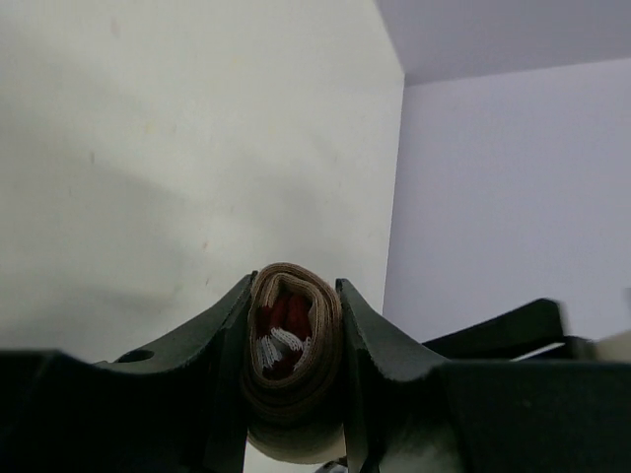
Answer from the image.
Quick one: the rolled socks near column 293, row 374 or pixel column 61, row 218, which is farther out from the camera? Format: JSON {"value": "pixel column 61, row 218"}
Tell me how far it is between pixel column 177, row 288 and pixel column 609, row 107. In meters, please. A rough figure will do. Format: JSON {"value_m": 0.77}
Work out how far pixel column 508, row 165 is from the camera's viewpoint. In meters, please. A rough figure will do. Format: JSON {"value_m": 0.72}
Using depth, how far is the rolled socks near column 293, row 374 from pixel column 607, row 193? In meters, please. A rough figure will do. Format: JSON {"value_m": 0.74}
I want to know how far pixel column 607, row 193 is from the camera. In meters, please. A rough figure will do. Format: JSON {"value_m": 0.64}
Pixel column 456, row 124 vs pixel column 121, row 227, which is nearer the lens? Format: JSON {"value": "pixel column 121, row 227"}
